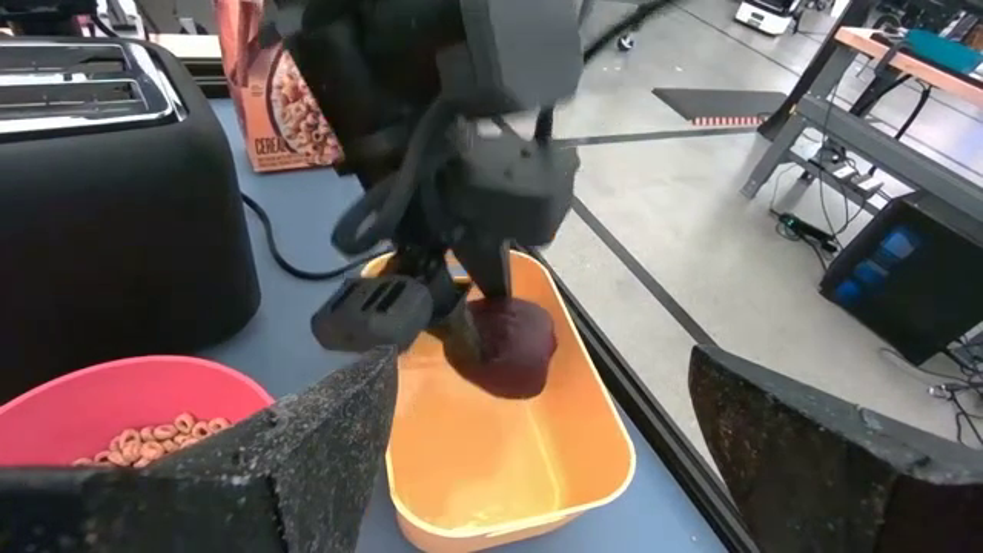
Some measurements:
In the gripper's forward direction, the gap from the tips to the fruit at column 507, row 341 measures 18.2 cm.
In the left-right direction, the fruit at column 507, row 341 is displaced from the claw by 0.3 cm to the left.
